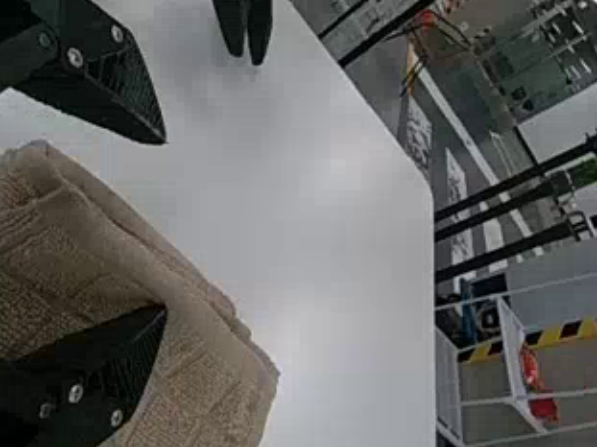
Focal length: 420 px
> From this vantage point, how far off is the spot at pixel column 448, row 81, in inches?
approx. 212.2 in
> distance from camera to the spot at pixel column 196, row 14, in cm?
approx. 42.7 cm
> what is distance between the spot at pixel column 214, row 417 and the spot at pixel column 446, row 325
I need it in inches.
approx. 100.4 in
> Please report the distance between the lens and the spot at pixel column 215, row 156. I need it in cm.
approx. 36.4 cm
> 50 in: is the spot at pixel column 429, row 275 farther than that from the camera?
no
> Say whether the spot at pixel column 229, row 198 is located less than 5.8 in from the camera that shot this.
no
